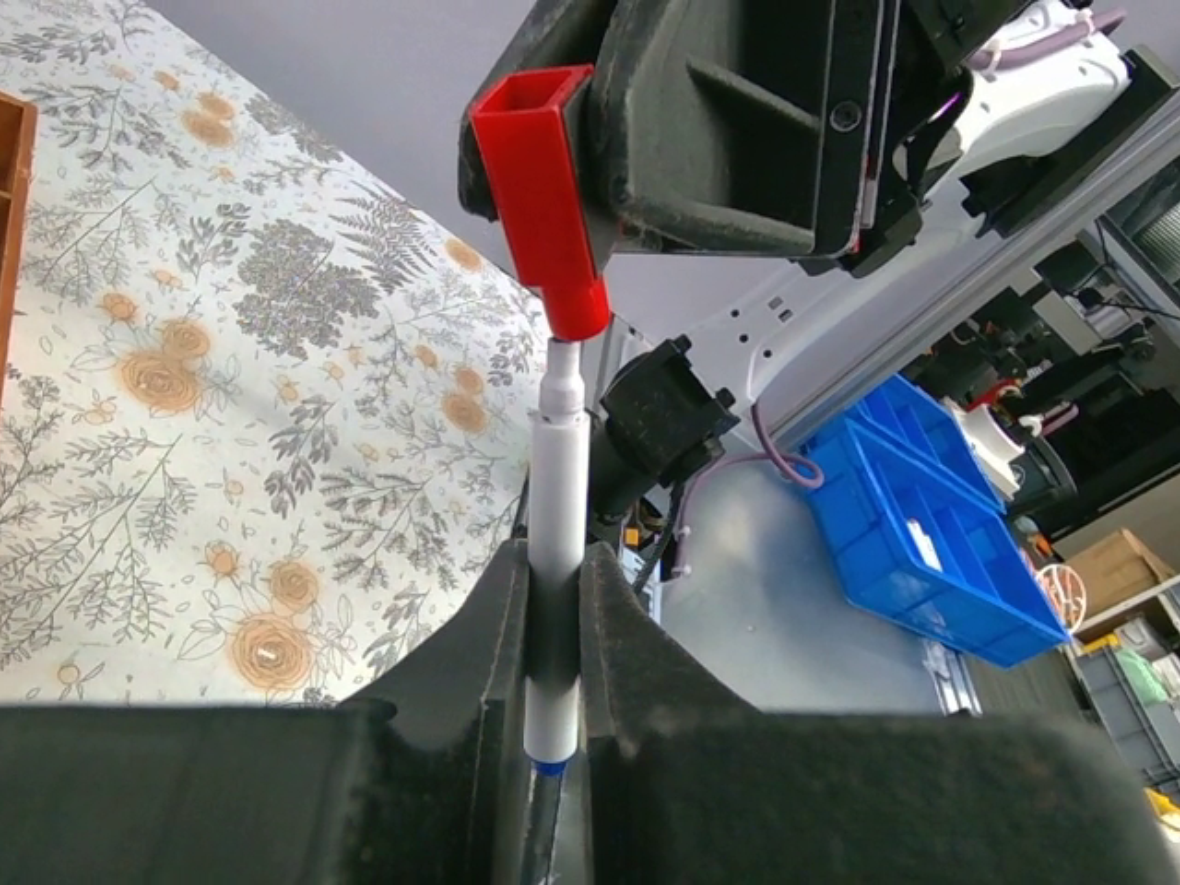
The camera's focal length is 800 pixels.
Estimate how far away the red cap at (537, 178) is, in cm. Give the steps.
True size ≈ 3.1 cm
Opposite edges: (529, 71), (548, 319)
Size in pixels = √((548 − 529)² + (319 − 71)²) = 249 px
Distance = focal length × true size ÷ size in pixels = 800 × 3.1 ÷ 249 = 10.0 cm
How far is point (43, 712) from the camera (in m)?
0.033
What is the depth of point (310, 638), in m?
0.408
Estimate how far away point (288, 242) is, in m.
0.599
